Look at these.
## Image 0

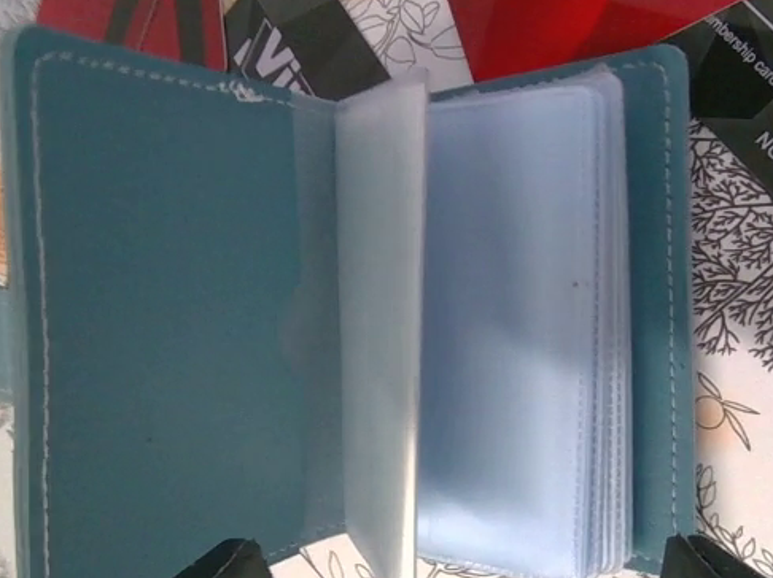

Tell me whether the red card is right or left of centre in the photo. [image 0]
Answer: right
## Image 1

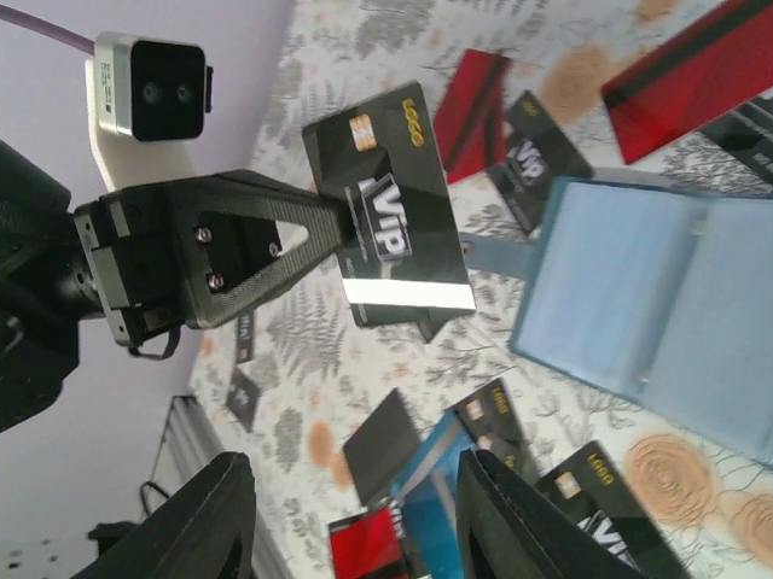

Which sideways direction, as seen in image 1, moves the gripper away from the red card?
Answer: left
